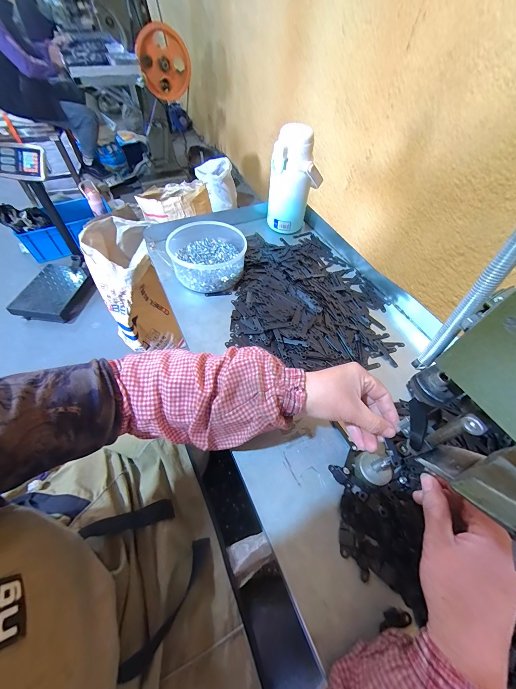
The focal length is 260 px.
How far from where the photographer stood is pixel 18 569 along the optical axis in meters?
0.196

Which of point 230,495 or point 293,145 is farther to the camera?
point 230,495

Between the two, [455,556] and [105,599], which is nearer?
[455,556]

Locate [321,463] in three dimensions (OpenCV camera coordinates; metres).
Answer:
(0.083, 0.154, 0.337)

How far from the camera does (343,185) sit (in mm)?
1503

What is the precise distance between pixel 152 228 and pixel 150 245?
0.038 metres

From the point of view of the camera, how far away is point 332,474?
327mm

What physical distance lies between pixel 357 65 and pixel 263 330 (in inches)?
63.88

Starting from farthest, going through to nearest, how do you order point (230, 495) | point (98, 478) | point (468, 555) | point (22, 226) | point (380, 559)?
point (22, 226) → point (230, 495) → point (98, 478) → point (380, 559) → point (468, 555)

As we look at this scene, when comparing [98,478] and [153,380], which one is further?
[98,478]

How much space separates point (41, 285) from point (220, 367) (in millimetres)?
1736

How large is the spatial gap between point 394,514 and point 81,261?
80.41 inches

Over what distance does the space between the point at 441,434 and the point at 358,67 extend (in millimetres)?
1783

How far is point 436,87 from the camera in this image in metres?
0.977

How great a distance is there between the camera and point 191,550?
467 mm

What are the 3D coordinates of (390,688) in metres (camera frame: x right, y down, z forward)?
(0.096, 0.248, 0.187)

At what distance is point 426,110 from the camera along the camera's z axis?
1023 mm

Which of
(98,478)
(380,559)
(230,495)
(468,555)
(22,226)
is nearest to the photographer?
(468,555)

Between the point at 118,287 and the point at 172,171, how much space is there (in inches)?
75.49

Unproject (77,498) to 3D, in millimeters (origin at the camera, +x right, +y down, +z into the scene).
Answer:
(-295, 250, 421)

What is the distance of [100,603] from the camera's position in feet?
0.879

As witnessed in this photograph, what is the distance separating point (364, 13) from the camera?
1.145m

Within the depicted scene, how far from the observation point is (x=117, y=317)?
109.1 centimetres
